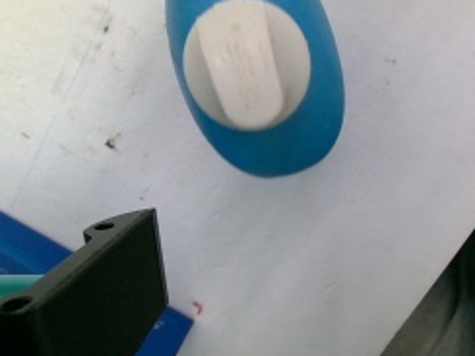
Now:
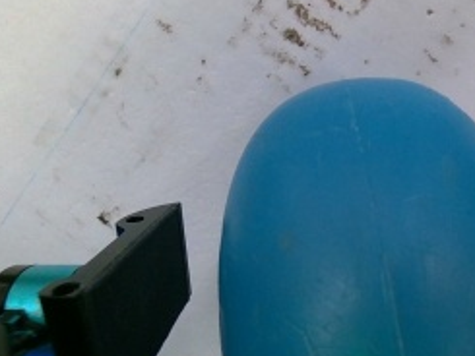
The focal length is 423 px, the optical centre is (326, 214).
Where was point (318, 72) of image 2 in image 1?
hidden
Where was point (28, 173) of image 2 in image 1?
[49, 116]
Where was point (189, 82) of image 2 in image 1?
[158, 28]
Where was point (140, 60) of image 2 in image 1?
[121, 18]
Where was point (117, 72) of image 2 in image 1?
[105, 29]
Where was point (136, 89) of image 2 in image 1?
[121, 40]
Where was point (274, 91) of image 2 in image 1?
hidden
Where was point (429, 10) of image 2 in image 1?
out of view
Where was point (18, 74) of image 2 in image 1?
[34, 41]
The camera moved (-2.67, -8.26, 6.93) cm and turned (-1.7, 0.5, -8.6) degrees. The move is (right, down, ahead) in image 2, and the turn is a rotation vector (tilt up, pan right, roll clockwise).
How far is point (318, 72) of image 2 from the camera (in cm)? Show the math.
Match in image 1: hidden, so can't triangulate
Depth ≈ 20.3 cm
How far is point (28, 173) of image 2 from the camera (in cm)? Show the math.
Match in image 1: (49, 116)
Lens distortion: small
Without the rotation = (49, 116) rotated by (1.7, -0.5, 8.6) degrees = (60, 61)
Disparity in y = 61 - 173 = -112 px
Pixels from centre = 61 - 214 = -153 px
Depth = (focal length × move down - pixels from centre × move ahead) / disparity = (423 × (-8.26) - (-153) × 6.93) / (-112) = (-3493.98 - (-1060.29)) / (-112) = -2433.69 / (-112) = 21.7 cm
